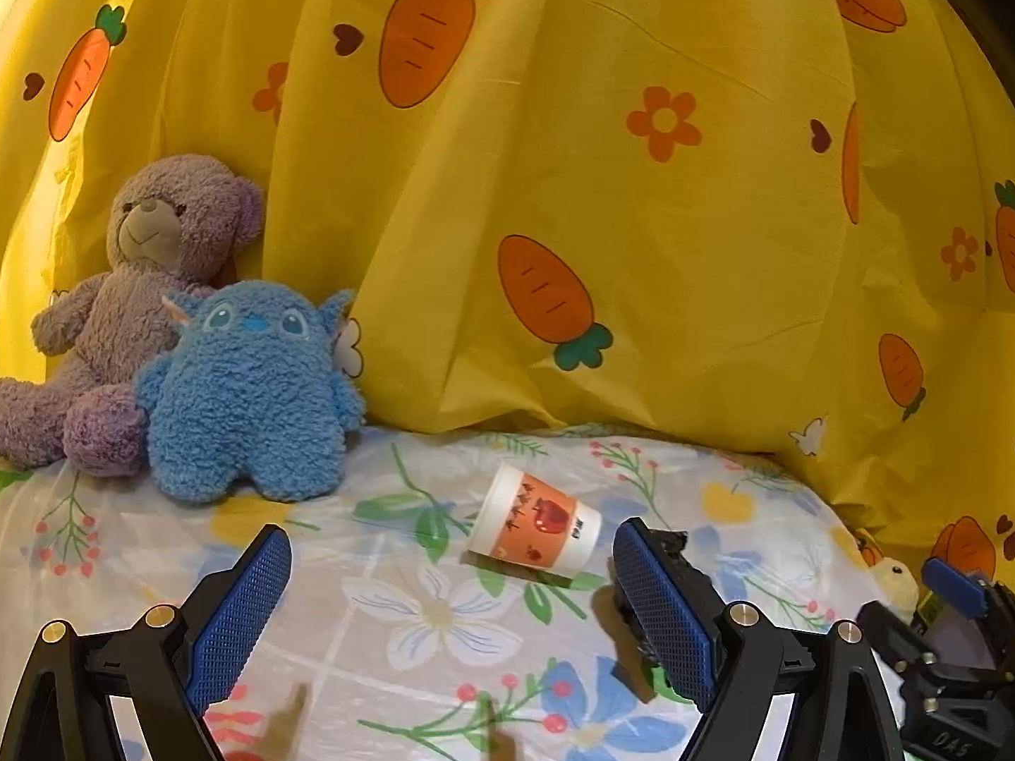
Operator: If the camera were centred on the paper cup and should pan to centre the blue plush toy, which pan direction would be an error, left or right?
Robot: Right.
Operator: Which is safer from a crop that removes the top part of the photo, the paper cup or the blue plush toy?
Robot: The paper cup.
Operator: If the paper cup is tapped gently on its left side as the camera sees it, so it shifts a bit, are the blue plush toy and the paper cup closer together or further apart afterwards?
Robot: Further apart.
